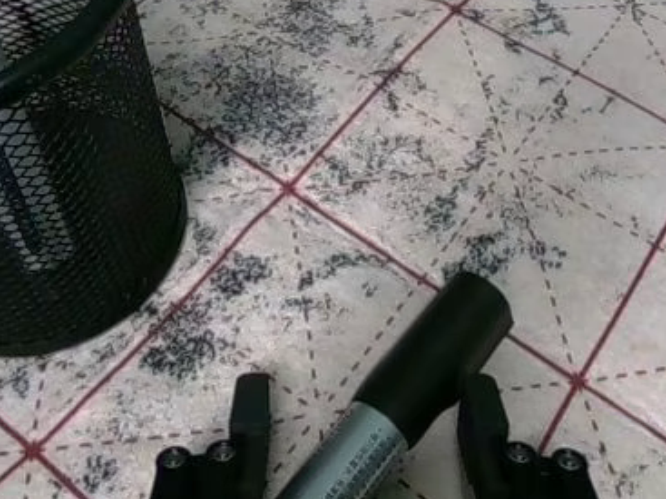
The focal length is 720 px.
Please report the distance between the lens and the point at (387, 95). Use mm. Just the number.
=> 236
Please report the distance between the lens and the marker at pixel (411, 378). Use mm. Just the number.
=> 173
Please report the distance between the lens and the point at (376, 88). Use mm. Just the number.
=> 237
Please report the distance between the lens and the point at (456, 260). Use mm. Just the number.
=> 205
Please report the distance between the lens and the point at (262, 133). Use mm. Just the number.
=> 227
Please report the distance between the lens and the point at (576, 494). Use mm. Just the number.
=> 132
